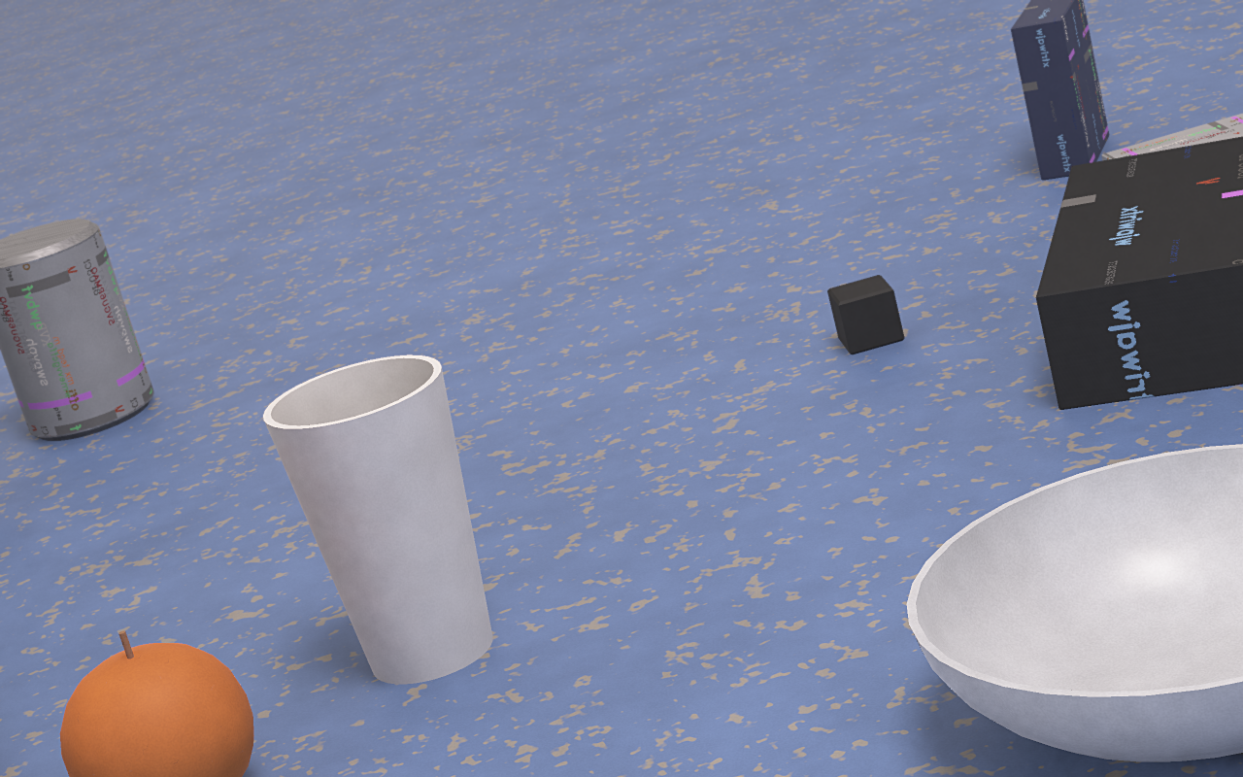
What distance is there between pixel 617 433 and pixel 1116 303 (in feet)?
0.845

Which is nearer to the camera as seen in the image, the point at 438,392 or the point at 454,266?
the point at 438,392

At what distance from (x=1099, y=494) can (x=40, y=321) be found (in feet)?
2.309

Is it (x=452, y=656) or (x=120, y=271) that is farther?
(x=120, y=271)

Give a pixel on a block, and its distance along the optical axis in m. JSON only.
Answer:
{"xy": [865, 314], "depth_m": 1.178}

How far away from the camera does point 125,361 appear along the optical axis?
1387 millimetres

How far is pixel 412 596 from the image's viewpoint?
3.076 feet

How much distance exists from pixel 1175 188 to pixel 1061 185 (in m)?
0.239

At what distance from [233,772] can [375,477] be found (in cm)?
12.1

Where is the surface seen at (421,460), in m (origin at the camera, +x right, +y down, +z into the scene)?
(-0.075, 0.027, 0.924)

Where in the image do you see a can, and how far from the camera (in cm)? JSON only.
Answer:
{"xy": [68, 332], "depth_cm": 136.2}

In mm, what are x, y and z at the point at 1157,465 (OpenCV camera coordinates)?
(187, 27, 856)

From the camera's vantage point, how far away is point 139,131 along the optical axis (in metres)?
2.271

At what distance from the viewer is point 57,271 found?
135.3cm

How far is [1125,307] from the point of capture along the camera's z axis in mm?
1026

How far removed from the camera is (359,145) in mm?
1957

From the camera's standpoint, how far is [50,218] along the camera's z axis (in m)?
1.996

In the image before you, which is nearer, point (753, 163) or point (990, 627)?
point (990, 627)

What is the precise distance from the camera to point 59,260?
1.353 m
